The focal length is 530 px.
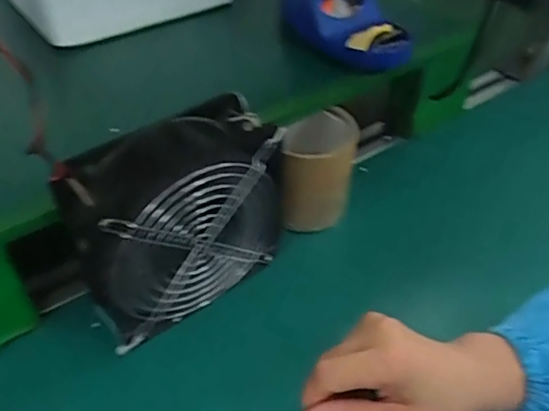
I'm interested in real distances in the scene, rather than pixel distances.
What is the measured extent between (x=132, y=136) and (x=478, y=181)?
0.432 m

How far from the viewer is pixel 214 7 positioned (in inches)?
22.90

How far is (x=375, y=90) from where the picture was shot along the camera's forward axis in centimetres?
52.4

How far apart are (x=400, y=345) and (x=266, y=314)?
165 mm

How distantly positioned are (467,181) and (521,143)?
0.237 feet

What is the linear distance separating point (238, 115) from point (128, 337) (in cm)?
18.3

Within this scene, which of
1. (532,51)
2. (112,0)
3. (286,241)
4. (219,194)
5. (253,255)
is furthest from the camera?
(532,51)

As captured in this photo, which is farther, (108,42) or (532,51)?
(532,51)

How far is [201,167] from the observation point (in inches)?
13.81

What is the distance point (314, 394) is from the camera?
0.320 meters

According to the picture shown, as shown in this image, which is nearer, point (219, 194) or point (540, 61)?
point (219, 194)

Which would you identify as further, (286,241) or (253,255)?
(286,241)

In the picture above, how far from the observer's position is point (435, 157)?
582 millimetres

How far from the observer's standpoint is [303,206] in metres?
0.467

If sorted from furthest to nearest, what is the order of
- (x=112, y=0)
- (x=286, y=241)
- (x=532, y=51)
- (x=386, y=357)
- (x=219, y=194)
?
(x=532, y=51), (x=112, y=0), (x=286, y=241), (x=219, y=194), (x=386, y=357)

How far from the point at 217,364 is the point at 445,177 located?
0.343 meters

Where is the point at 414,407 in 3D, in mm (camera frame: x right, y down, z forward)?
(84, 121, 314)

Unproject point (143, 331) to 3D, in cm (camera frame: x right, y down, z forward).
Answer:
(-9.8, 9.4, 39.3)

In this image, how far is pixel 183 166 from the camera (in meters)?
0.350

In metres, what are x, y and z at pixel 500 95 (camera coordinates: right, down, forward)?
(0.271, -0.132, 0.630)

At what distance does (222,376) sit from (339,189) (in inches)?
7.75

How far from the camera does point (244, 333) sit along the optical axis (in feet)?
1.432

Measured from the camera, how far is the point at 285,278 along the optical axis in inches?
18.66
